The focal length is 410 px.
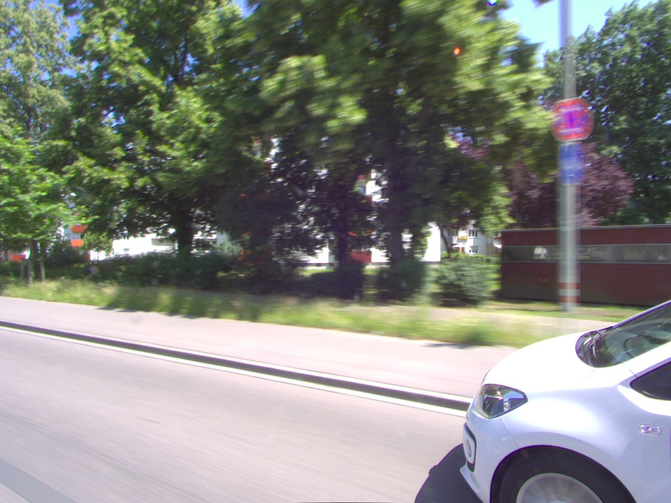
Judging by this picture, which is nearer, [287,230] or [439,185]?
[287,230]

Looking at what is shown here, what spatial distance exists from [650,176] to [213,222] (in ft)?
133

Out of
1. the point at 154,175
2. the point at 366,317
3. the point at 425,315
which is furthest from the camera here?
the point at 154,175

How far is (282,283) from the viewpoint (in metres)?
14.2

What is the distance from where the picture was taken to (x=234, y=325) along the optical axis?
8565mm

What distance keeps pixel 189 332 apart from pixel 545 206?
65.0ft

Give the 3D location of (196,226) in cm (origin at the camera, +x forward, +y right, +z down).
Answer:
(2263, -759, -131)

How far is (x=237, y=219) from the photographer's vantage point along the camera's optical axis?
14.2 meters

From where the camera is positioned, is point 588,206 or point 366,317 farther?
point 588,206

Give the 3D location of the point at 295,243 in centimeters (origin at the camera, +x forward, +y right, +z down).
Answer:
(1441, -140, -26)

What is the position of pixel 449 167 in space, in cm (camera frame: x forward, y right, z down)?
(1481, 412, -290)

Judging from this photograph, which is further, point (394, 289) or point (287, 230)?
point (287, 230)

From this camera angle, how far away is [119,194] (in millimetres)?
18236

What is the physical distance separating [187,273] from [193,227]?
21.6ft

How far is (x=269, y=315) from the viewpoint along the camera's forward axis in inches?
356

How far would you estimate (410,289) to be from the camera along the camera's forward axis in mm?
11263

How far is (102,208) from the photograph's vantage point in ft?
59.6

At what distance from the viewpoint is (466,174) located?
16217 mm

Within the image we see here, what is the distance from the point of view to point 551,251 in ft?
42.6

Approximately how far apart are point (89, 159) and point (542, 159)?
17452mm

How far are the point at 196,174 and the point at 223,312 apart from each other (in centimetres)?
906

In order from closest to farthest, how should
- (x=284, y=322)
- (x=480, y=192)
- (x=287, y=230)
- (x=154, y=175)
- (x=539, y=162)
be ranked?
(x=284, y=322)
(x=539, y=162)
(x=287, y=230)
(x=480, y=192)
(x=154, y=175)

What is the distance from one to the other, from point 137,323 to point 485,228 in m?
12.3
